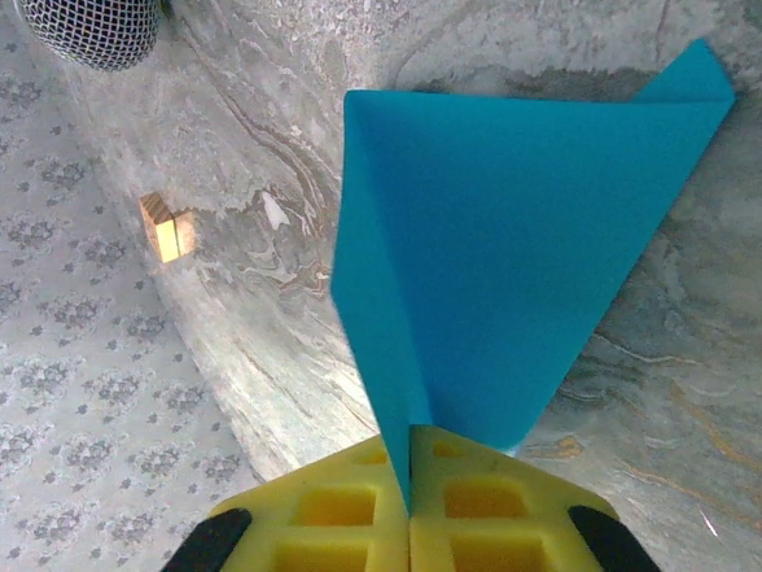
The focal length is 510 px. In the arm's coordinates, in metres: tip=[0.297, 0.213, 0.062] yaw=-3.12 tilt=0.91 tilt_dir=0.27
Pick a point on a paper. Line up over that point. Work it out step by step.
Paper: pixel (507, 248)
Where the gripper would land: (538, 356)
Error right in the image ≈ -0.010 m
Error up in the image ≈ 0.025 m
Image right, in the arm's axes = (cos(yaw), sin(yaw)) = (cos(-3.12), sin(-3.12)) = (-1.000, -0.022)
Image up, in the arm's axes = (-sin(yaw), cos(yaw)) = (0.022, -1.000)
Move = error right * image right + error up * image up = -0.010 * (-1.000, -0.022) + 0.025 * (0.022, -1.000) = (0.011, -0.025) m
Target = tip + move = (0.297, 0.213) + (0.011, -0.025) = (0.308, 0.188) m
Length of the move = sqrt(0.011^2 + (-0.025)^2) = 0.027 m
Already lined up (within 0.02 m)? 0.027 >= 0.02, so no
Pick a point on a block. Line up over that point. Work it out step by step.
Block: pixel (165, 227)
Where the gripper would land: (538, 356)
Error right in the image ≈ -0.335 m
Error up in the image ≈ -0.125 m (measured parallel to the ground, though from here the point appears above the landing spot)
Image right, in the arm's axes = (cos(yaw), sin(yaw)) = (cos(-3.12), sin(-3.12)) = (-1.000, -0.022)
Image up, in the arm's axes = (-sin(yaw), cos(yaw)) = (0.022, -1.000)
Move = error right * image right + error up * image up = -0.335 * (-1.000, -0.022) + (-0.125) * (0.022, -1.000) = (0.332, 0.132) m
Target = tip + move = (0.297, 0.213) + (0.332, 0.132) = (0.629, 0.345) m
Length of the move = sqrt(0.332^2 + 0.132^2) = 0.357 m
Already lined up (within 0.02 m)? 0.357 >= 0.02, so no
